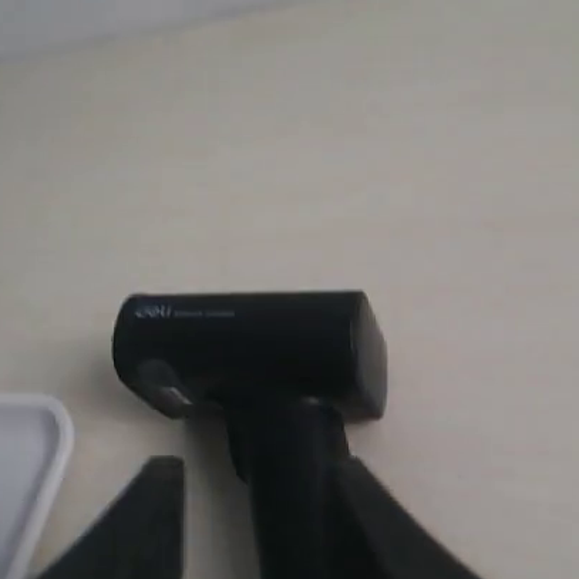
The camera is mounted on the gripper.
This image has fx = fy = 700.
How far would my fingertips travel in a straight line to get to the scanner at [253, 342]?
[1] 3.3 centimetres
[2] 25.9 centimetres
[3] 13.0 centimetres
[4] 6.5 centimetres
[3]
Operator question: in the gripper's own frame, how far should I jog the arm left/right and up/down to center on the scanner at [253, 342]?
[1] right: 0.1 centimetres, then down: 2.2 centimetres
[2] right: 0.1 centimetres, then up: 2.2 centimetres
[1]
